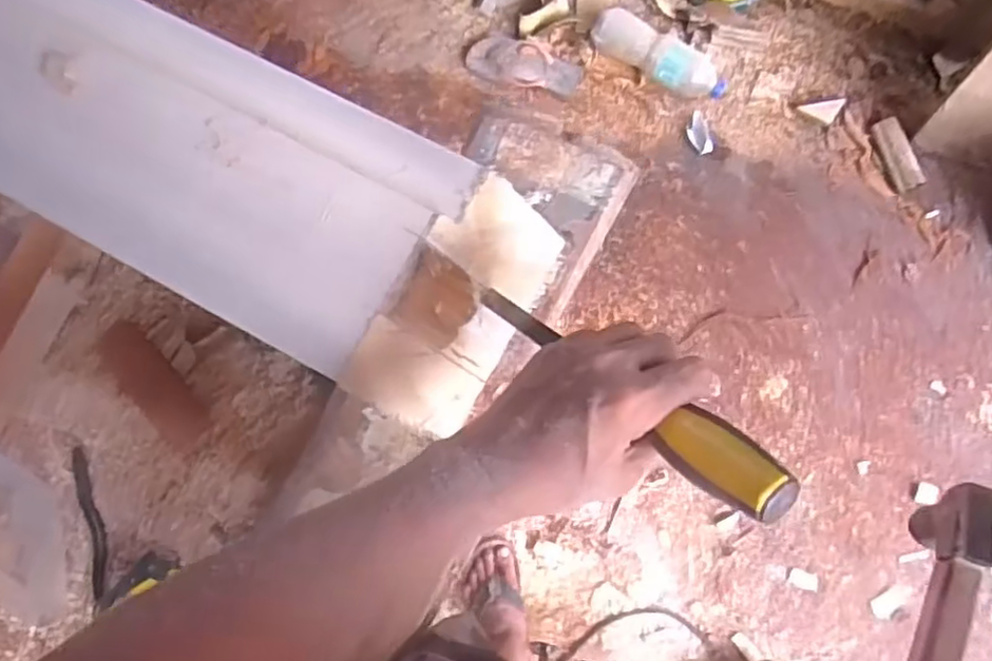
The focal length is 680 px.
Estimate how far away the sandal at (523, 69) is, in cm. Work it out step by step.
Edge pixels: (465, 53), (582, 75)
Actual size ≈ 24.3 cm
Size in pixels = √((582 - 465)² + (75 - 53)²) = 119 px
Distance = focal length × actual size / size in pixels = 680 × 24.3 / 119 = 138.9 cm
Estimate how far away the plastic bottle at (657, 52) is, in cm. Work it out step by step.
Edge pixels: (595, 21), (724, 92)
Actual size ≈ 28.6 cm
Size in pixels = √((724 - 595)² + (92 - 21)²) = 147 px
Distance = focal length × actual size / size in pixels = 680 × 28.6 / 147 = 132.3 cm
